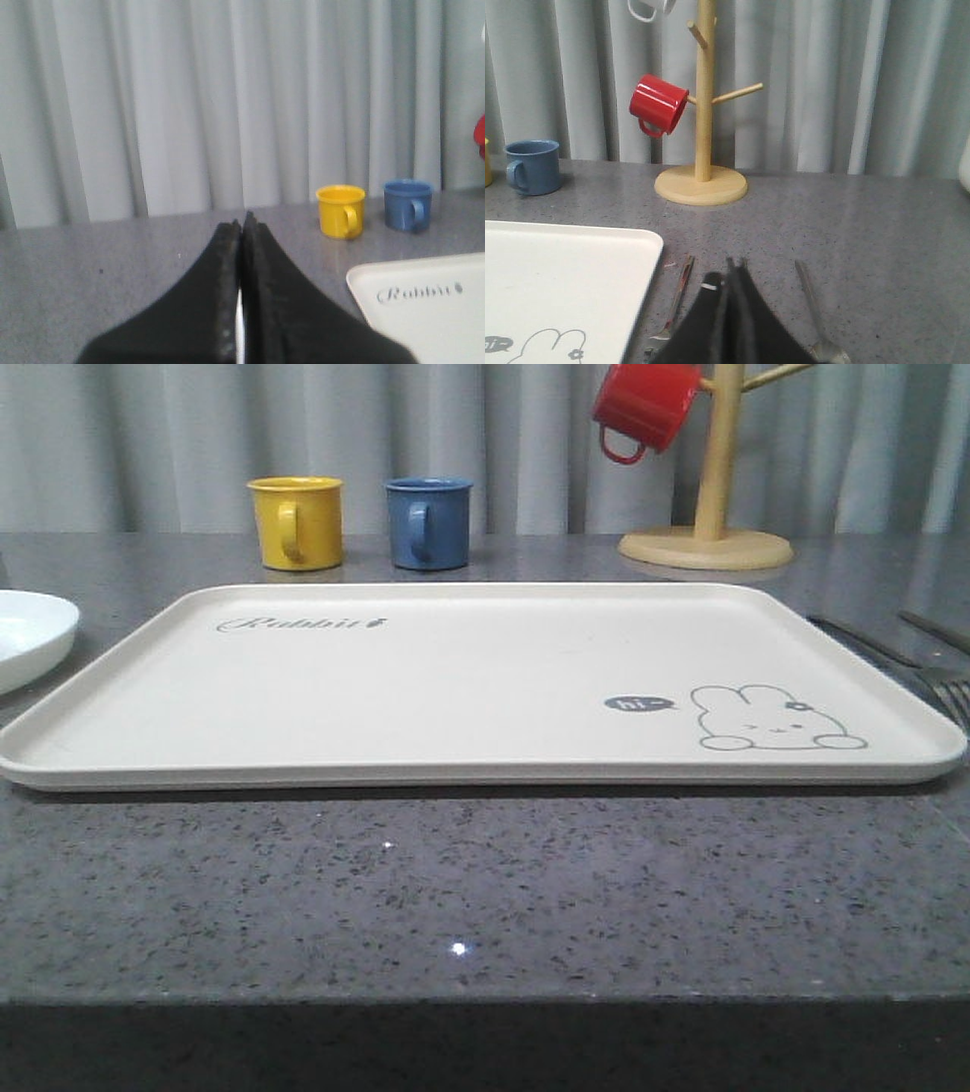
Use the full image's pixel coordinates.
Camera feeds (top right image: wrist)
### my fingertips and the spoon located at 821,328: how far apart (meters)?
0.281 m

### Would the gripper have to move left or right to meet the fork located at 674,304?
left

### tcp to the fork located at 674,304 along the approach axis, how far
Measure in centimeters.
23.1 cm

